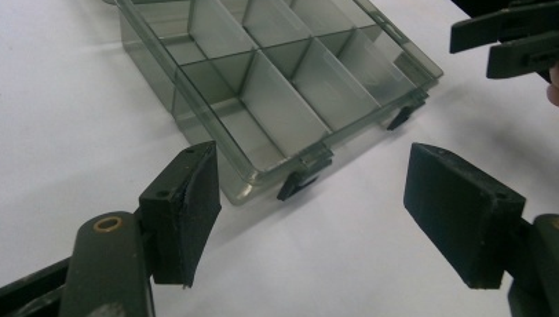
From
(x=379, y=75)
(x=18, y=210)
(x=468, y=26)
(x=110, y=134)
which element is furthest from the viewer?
(x=468, y=26)

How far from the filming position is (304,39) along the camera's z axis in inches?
7.45

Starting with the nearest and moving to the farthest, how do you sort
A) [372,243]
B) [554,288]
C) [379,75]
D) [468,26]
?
[554,288], [372,243], [379,75], [468,26]

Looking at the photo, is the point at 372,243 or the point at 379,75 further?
the point at 379,75

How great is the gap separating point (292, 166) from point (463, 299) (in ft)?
0.464

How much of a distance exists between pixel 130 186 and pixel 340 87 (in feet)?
0.447

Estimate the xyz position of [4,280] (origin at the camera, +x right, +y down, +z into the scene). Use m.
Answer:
(-0.101, 0.045, 0.110)

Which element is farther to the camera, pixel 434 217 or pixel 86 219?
pixel 86 219

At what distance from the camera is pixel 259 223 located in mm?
158

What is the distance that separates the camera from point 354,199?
0.190 meters

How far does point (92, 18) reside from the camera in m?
0.189

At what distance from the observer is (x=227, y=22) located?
17.6 centimetres

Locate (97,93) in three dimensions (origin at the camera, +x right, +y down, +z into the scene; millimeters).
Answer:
(-100, -36, 164)

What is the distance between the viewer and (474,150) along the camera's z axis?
0.891 feet

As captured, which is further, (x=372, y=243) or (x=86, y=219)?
(x=372, y=243)

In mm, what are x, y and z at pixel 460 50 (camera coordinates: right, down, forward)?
(160, -95, 260)

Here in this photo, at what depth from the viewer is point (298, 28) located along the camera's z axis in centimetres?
20.1

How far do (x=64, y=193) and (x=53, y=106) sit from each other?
5.0cm

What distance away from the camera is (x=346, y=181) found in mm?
196

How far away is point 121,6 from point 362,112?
0.147m

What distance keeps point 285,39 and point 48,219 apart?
0.173 m

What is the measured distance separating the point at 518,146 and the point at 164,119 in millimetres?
342

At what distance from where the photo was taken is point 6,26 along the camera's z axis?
0.164 metres
